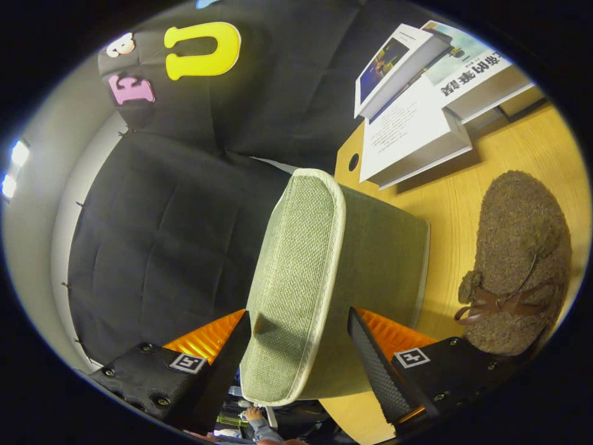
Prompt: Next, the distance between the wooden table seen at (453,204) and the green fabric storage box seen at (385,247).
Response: approximately 10.4 cm

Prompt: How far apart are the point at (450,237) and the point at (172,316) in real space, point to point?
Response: approximately 107.3 cm

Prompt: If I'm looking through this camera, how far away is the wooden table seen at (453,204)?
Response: approximately 17.8 cm

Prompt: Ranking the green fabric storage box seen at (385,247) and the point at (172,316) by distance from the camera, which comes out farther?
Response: the point at (172,316)

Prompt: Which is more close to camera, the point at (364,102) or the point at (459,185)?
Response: the point at (459,185)

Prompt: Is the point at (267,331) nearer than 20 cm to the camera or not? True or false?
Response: true

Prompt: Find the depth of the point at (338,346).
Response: approximately 14.3 cm

